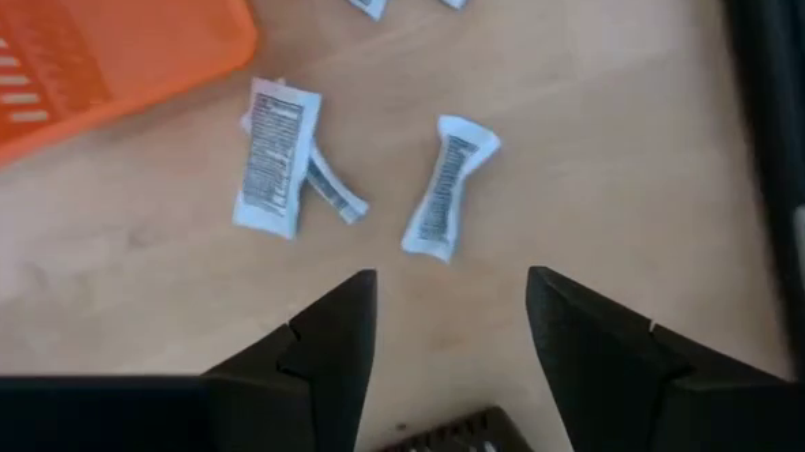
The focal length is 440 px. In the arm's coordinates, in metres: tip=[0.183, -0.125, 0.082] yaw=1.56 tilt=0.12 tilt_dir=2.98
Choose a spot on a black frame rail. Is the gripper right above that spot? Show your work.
Black frame rail: pixel (768, 124)
Going straight down, the gripper lands at: (428, 205)
Offset right in the picture ≈ 0.143 m
Offset up in the picture ≈ 0.036 m
Picture right, in the arm's axes = (cos(yaw), sin(yaw)) = (cos(1.56), sin(1.56)) = (0.011, 1.000)
Picture up, in the arm's axes = (-sin(yaw), cos(yaw)) = (-1.000, 0.011)
Move = offset right · picture right + offset up · picture up = 0.143 · (0.011, 1.000) + 0.036 · (-1.000, 0.011) = (-0.034, 0.143) m
Target = tip + move = (0.183, -0.125) + (-0.034, 0.143) = (0.149, 0.018) m
Length of the move = √((-0.034)² + 0.143²) = 0.147 m
Lined up (within 0.02 m)? 0.147 ≥ 0.02, so no
